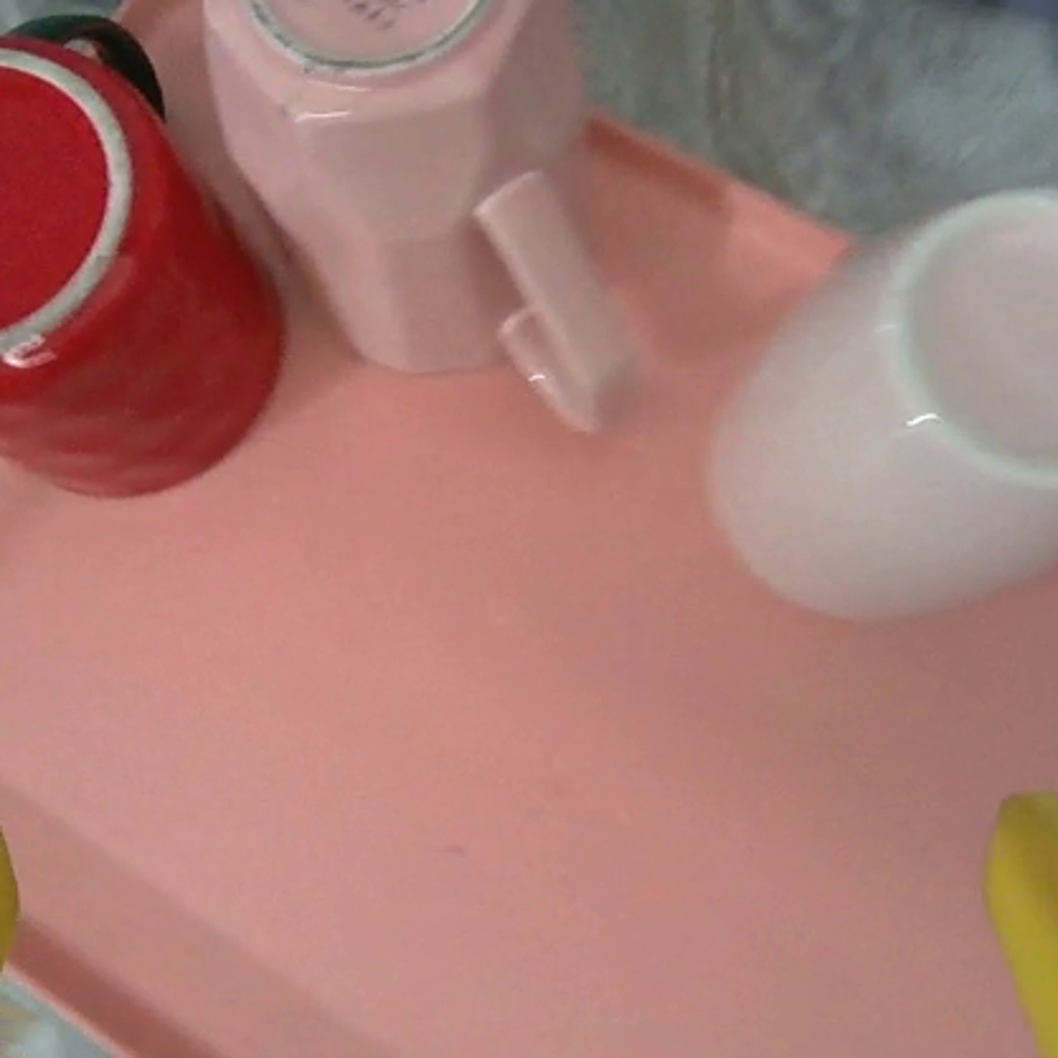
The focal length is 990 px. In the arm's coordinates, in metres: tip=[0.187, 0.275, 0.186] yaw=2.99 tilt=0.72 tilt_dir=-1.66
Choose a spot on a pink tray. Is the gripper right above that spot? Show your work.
Pink tray: pixel (440, 729)
Going straight down, the gripper lands at: (536, 790)
Offset right in the picture: about -0.024 m
Offset up in the picture: about 0.014 m
Picture right, in the arm's axes = (cos(yaw), sin(yaw)) = (cos(2.99), sin(2.99)) = (-0.989, 0.151)
Picture up, in the arm's axes = (-sin(yaw), cos(yaw)) = (-0.151, -0.989)
Move = offset right * picture right + offset up * picture up = -0.024 * (-0.989, 0.151) + 0.014 * (-0.151, -0.989) = (0.022, -0.017) m
Goal = tip + move = (0.187, 0.275) + (0.022, -0.017) = (0.209, 0.258) m
Distance to move = sqrt(0.022^2 + (-0.017)^2) = 0.028 m
Lined up (within 0.02 m)? 0.028 >= 0.02, so no
